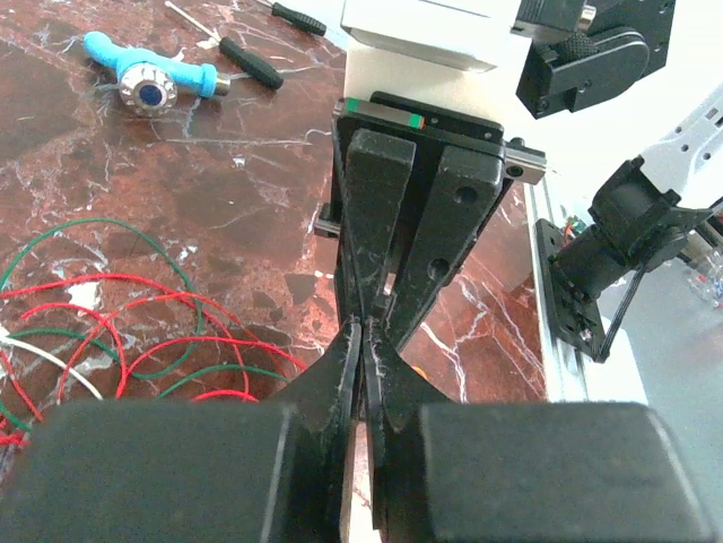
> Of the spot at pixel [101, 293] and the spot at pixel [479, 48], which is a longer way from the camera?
spot at pixel [101, 293]
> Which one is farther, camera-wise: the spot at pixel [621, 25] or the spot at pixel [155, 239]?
spot at pixel [155, 239]
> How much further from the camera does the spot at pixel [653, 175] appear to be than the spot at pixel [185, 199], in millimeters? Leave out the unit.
77
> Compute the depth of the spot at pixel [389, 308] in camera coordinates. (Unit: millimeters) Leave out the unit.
176
